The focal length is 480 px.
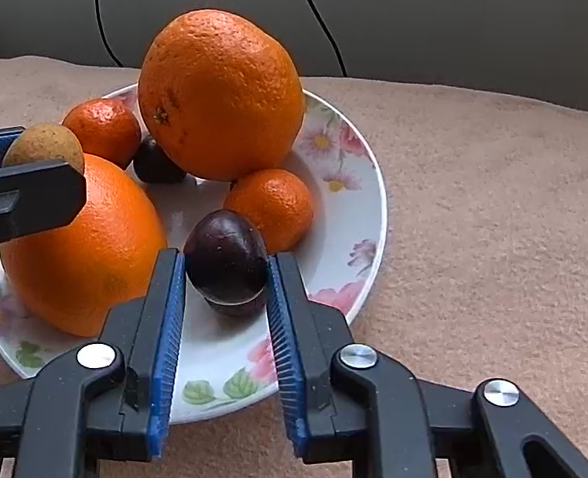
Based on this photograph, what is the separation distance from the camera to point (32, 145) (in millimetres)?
119

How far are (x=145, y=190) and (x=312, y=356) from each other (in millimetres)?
169

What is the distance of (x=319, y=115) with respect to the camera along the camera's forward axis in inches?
8.62

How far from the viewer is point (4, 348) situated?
154mm

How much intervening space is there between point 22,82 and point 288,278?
1.002 feet

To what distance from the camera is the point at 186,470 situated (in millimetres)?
158

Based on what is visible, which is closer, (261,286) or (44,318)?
(261,286)

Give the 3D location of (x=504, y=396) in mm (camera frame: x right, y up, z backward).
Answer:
(38, -29, -76)

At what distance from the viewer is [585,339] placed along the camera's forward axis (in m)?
0.175

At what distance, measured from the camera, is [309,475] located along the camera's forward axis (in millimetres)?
157

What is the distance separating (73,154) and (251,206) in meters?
0.076

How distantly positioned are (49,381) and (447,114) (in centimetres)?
24.3

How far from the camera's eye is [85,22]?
440 millimetres

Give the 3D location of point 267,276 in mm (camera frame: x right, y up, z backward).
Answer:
(-7, -10, -124)

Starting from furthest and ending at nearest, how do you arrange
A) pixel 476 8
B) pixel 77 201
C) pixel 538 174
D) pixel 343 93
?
pixel 476 8
pixel 343 93
pixel 538 174
pixel 77 201

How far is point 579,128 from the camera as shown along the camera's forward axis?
0.242 meters

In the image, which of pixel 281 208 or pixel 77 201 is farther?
pixel 281 208

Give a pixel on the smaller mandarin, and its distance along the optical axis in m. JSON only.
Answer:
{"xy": [268, 208], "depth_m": 0.183}

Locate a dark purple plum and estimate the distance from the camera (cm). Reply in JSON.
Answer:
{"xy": [225, 251], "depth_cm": 12.0}
